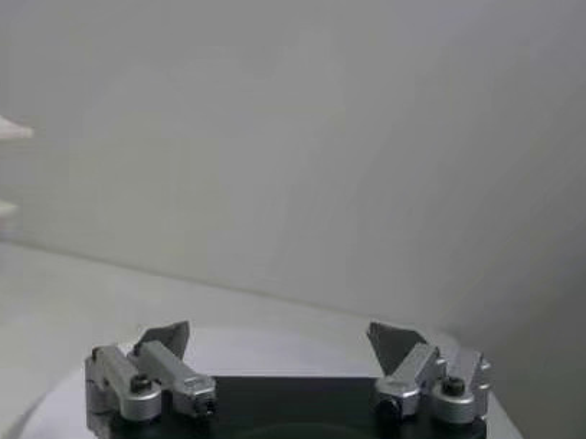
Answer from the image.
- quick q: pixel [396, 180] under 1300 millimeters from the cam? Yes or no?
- Yes
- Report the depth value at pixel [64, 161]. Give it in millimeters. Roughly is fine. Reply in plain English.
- Depth: 601 millimeters.
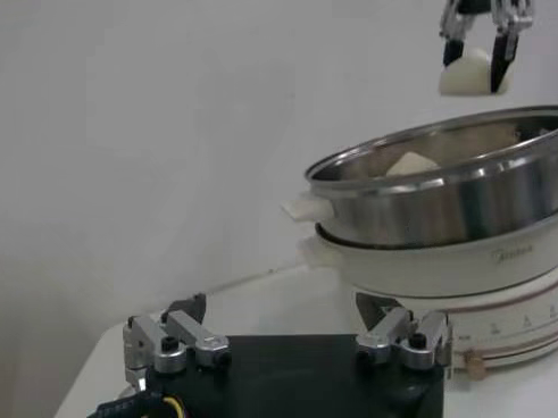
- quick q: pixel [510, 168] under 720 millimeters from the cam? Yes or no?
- Yes
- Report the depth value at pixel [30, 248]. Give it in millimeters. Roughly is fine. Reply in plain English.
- Depth: 674 millimeters.
